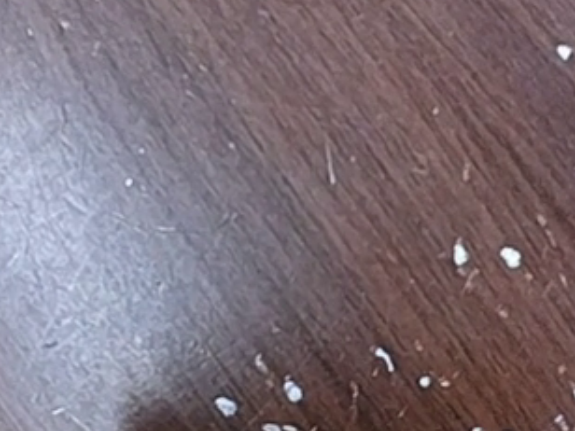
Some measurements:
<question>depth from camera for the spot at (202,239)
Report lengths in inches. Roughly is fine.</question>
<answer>Roughly 5 in</answer>
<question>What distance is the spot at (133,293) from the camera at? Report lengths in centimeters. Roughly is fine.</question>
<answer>Roughly 12 cm</answer>
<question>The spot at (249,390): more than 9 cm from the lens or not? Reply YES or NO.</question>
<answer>YES</answer>
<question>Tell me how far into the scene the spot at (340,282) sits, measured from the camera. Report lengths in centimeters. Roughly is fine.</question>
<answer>Roughly 12 cm</answer>
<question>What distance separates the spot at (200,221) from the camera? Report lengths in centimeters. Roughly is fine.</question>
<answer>Roughly 12 cm</answer>
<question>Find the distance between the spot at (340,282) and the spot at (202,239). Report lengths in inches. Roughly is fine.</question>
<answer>Roughly 1 in</answer>
